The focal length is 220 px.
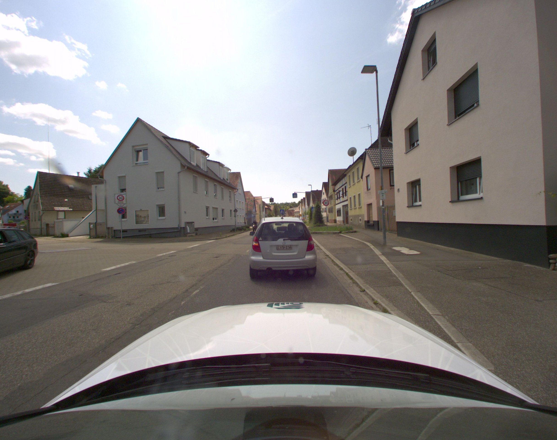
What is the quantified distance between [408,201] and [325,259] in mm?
6476

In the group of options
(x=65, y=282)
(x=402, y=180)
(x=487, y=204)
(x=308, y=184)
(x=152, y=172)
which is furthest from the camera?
(x=308, y=184)

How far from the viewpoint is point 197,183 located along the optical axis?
76.4 ft

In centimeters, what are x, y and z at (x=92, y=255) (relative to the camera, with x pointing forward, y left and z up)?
(1028, 853, -162)

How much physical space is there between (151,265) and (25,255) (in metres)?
3.67

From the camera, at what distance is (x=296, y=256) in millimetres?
5494

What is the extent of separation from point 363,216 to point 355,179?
4.90m

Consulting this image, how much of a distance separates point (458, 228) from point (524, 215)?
2484 millimetres

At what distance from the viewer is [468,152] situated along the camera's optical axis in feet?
23.2

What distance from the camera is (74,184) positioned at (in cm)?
3673

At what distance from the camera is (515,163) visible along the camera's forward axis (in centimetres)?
548

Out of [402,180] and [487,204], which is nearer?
[487,204]

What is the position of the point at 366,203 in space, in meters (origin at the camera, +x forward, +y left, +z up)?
(21.10, -8.45, 1.57)

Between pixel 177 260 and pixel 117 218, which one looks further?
pixel 117 218

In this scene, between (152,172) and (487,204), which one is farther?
(152,172)

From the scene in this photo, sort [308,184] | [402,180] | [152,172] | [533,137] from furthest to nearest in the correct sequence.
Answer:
[308,184] → [152,172] → [402,180] → [533,137]

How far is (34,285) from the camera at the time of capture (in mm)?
5628

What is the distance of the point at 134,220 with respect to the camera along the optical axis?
2135cm

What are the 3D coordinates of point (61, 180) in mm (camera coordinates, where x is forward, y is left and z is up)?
(35585, 34495, 6251)

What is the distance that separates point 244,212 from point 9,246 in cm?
3724

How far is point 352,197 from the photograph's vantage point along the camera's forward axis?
27.4 m

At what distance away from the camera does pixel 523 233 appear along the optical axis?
536cm

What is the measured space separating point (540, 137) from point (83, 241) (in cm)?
2935
